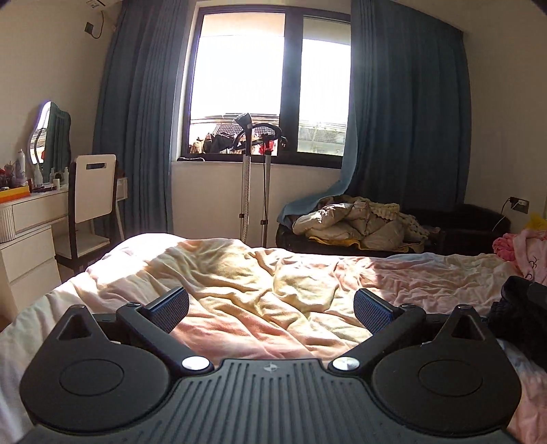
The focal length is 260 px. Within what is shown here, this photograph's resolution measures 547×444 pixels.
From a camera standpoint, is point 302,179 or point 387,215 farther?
point 302,179

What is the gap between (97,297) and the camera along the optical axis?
1.168ft

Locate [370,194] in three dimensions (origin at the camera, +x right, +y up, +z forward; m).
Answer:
(0.715, 0.248, 1.735)

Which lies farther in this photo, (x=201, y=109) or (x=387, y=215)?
(x=201, y=109)

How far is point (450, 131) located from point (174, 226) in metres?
2.35

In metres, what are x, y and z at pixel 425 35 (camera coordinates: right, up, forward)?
(1.291, 1.618, 1.377)

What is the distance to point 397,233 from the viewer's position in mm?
1276

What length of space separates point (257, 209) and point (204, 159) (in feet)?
1.90

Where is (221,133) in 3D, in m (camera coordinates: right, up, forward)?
(-0.388, 0.750, 1.905)

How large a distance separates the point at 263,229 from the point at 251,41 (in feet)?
5.02

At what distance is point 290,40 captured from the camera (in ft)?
5.34

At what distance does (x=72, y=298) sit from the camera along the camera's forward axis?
0.35 m

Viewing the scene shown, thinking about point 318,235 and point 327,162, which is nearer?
point 318,235

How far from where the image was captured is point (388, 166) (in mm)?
1691

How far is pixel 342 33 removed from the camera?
1619mm

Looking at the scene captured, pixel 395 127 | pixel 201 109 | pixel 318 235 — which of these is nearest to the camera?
pixel 318 235

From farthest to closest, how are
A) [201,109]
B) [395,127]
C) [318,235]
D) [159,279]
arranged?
[201,109] > [395,127] > [318,235] > [159,279]

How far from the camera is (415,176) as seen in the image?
5.649ft

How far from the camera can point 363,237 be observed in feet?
4.37

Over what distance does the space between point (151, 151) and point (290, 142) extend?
1.02m

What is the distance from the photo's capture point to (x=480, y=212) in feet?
4.80

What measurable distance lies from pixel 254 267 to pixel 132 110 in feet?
5.55

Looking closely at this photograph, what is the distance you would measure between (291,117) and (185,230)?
116.1cm
